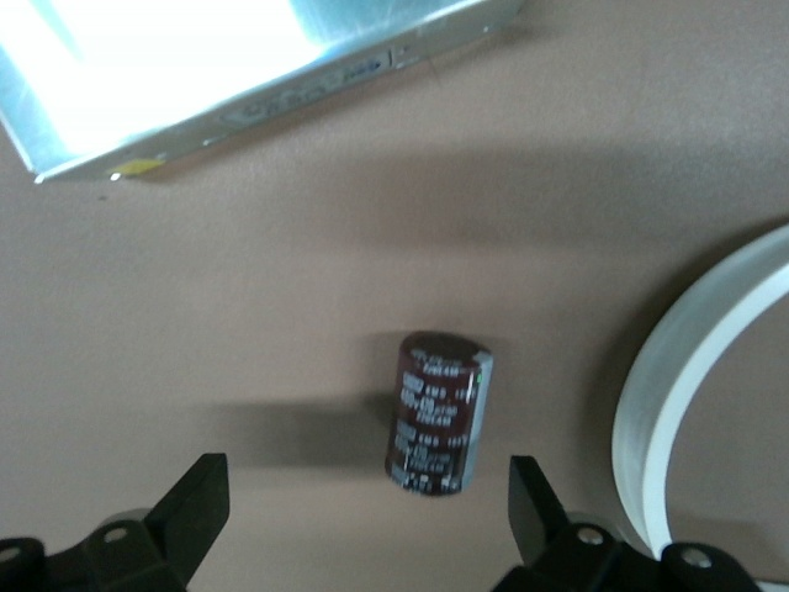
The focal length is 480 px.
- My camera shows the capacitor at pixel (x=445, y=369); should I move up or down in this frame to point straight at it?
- Up, in its own frame.
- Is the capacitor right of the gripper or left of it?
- Confirmed: right.
